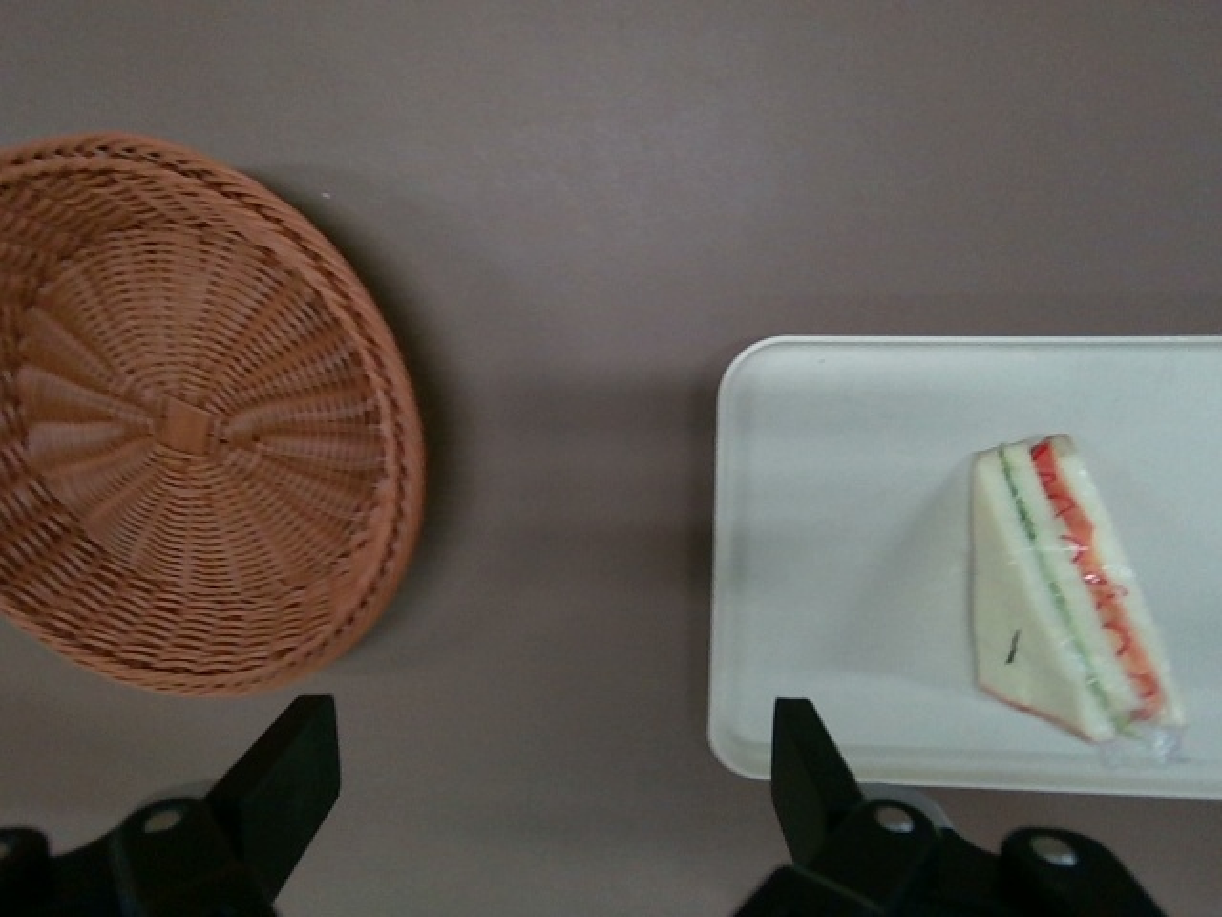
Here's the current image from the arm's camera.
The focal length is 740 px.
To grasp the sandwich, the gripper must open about 8.5 cm.
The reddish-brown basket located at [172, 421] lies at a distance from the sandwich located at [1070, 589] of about 47.4 cm.
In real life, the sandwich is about 14.5 cm long.
